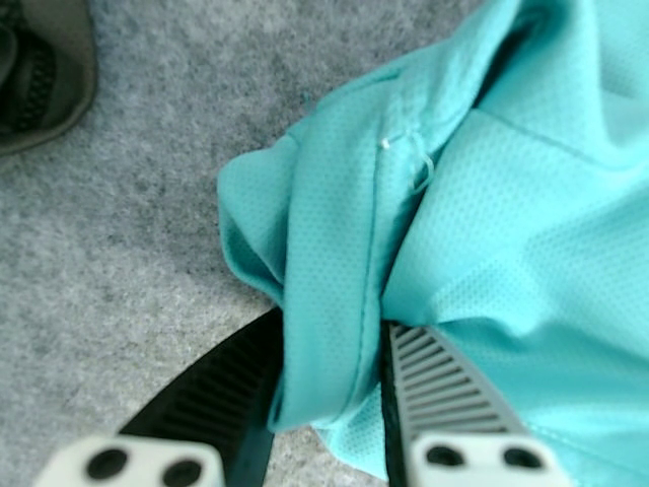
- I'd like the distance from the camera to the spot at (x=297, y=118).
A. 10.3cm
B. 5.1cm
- A
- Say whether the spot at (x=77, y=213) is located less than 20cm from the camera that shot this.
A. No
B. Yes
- B
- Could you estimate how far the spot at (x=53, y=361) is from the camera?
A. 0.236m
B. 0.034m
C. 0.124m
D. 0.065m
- C
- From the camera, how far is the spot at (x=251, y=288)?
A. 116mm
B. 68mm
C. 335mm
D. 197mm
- A
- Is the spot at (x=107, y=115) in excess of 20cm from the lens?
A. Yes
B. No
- B
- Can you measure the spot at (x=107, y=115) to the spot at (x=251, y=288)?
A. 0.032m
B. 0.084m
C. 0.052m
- C
